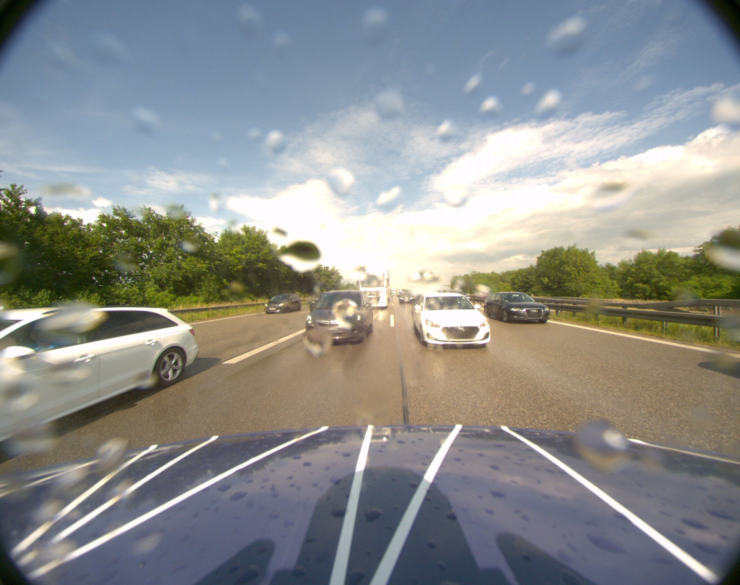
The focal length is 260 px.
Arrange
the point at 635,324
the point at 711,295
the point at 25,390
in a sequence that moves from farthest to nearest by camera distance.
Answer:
the point at 711,295 → the point at 635,324 → the point at 25,390

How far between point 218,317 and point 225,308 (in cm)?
129

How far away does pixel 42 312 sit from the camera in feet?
38.4

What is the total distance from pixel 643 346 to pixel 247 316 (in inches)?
821

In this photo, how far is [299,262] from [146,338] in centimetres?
4315

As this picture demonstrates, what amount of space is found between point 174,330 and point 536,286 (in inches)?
2730

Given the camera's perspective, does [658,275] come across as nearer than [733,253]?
No

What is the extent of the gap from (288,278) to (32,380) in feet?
148

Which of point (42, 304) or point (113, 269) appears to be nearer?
point (42, 304)

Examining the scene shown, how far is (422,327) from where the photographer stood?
23.8 ft

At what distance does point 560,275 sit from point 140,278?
2654 inches

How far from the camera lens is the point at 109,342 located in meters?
3.82

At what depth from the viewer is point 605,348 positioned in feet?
23.0

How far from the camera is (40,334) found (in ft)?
9.67

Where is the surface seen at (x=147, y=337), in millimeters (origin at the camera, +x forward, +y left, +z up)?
(4263, 3675, -689)

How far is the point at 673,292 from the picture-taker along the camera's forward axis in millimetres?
31866

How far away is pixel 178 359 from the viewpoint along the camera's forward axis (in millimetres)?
4698

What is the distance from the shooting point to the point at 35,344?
9.89ft

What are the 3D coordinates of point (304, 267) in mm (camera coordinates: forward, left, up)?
(43878, 11348, 4672)

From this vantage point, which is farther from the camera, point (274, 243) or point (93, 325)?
point (274, 243)

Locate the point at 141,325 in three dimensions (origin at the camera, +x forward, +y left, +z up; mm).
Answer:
(4264, 3769, -493)

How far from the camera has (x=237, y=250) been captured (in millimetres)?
26959

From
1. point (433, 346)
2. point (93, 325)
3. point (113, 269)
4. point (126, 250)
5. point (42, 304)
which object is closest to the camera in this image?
point (93, 325)
